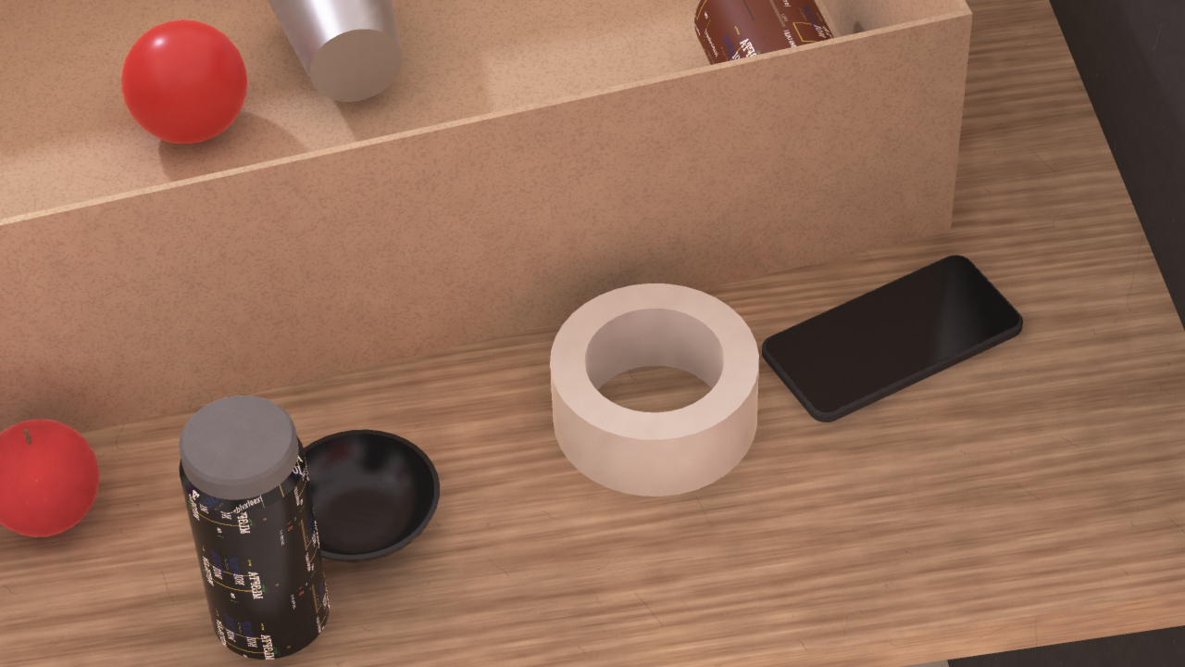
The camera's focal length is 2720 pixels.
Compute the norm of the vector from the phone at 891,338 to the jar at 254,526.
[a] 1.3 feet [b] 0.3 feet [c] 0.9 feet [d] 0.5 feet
[a]
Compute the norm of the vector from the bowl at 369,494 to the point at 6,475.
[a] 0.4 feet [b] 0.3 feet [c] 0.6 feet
[c]
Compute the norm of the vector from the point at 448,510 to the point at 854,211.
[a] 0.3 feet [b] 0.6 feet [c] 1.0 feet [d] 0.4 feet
[c]
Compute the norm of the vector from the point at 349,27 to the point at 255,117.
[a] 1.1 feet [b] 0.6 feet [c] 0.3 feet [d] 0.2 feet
[c]
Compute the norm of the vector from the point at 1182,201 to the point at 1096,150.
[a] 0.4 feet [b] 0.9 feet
[a]
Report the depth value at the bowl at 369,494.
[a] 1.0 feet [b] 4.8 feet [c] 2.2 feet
[b]
